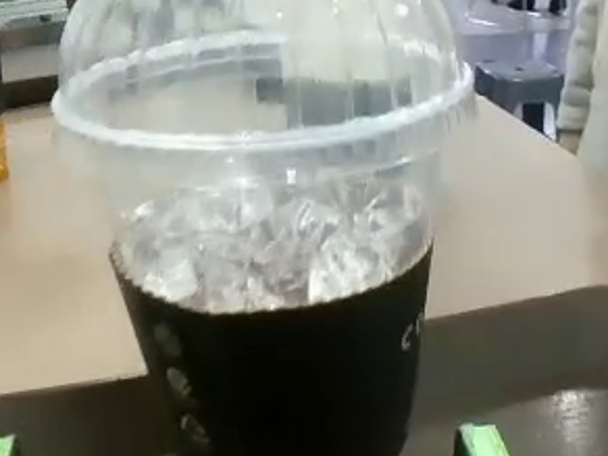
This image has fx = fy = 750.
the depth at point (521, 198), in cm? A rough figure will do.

45 centimeters from the camera.

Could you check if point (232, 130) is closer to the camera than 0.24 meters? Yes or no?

Yes

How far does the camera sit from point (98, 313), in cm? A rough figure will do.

I'd estimate 36 centimeters.

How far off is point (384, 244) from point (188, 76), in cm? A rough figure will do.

That's roughly 5 centimeters.

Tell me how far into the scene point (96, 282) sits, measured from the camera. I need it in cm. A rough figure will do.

Point (96, 282) sits about 39 centimeters away.

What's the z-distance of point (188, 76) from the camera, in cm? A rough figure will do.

Estimated at 13 centimeters.

